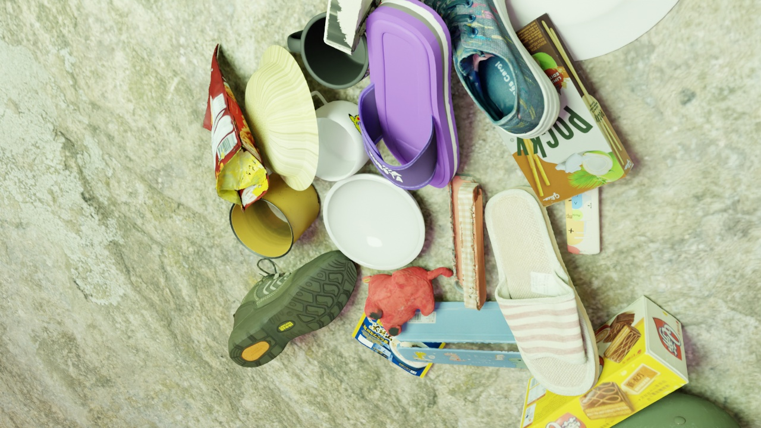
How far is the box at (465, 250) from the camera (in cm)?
72.2
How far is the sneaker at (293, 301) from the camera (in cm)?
87.4
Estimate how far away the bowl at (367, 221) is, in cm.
76.0
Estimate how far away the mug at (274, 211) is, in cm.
78.8
